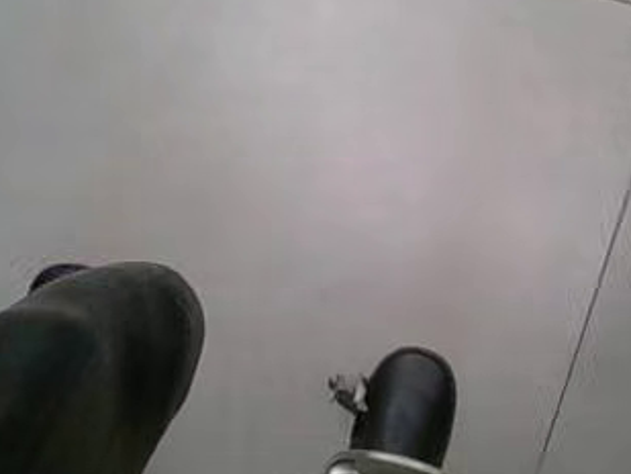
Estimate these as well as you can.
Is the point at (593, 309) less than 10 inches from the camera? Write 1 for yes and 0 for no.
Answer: 0
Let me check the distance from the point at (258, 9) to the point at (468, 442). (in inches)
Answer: 14.5
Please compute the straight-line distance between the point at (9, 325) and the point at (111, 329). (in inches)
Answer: 0.4
